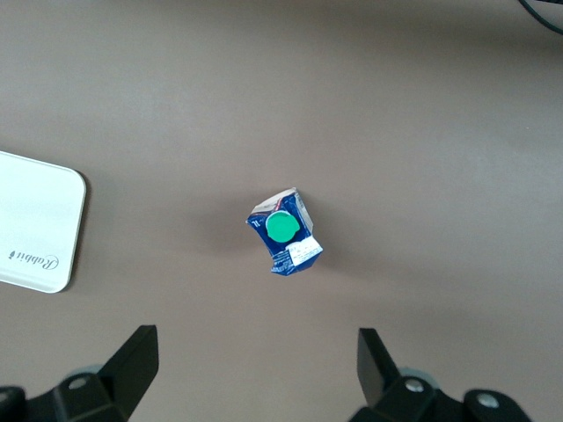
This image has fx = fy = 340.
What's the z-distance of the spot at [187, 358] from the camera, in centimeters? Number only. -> 60.3
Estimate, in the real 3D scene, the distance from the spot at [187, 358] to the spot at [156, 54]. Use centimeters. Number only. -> 52.0
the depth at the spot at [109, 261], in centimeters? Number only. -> 58.9
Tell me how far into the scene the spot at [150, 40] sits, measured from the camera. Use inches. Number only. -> 21.4
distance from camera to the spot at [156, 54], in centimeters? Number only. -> 54.6
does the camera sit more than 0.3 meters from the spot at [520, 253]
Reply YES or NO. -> YES.
